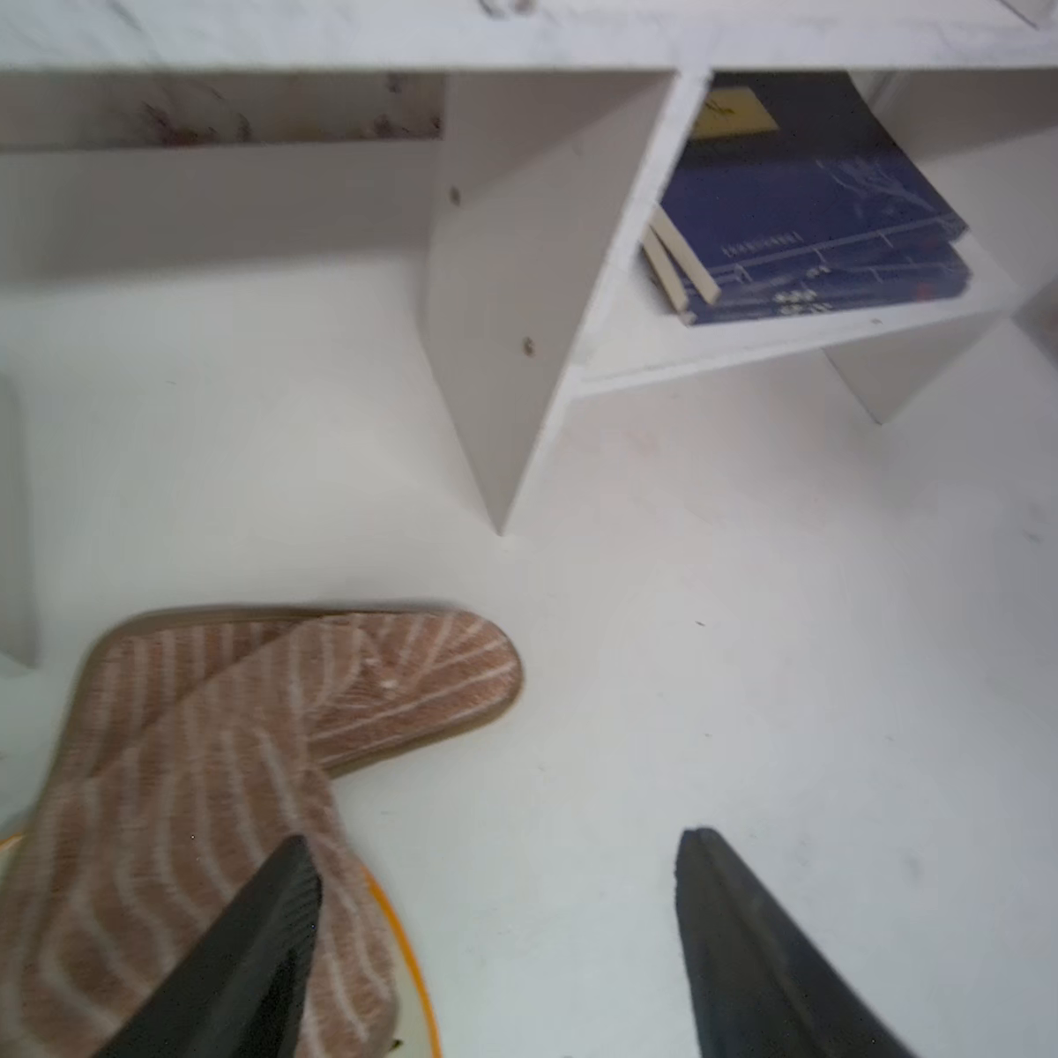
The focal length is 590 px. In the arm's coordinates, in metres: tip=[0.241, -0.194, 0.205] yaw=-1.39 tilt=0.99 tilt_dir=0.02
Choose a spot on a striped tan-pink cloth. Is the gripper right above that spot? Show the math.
Striped tan-pink cloth: pixel (218, 711)
Going straight down, the gripper lands at: (406, 865)
Error right in the image ≈ -0.086 m
Error up in the image ≈ 0.055 m
Image right, in the arm's axes = (cos(yaw), sin(yaw)) = (cos(-1.39), sin(-1.39)) = (0.180, -0.984)
Image up, in the arm's axes = (-sin(yaw), cos(yaw)) = (0.984, 0.180)
Move = error right × image right + error up × image up = -0.086 × (0.180, -0.984) + 0.055 × (0.984, 0.180) = (0.039, 0.095) m
New position = tip + move = (0.241, -0.194) + (0.039, 0.095) = (0.280, -0.099) m
Length of the move = √(0.039² + 0.095²) = 0.103 m
Lined up (within 0.02 m)? 0.103 ≥ 0.02, so no
